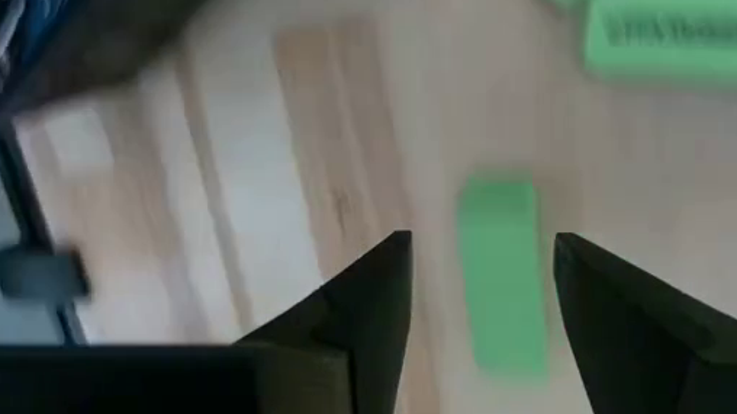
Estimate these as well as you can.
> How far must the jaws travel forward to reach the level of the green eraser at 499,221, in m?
Around 0.022 meters
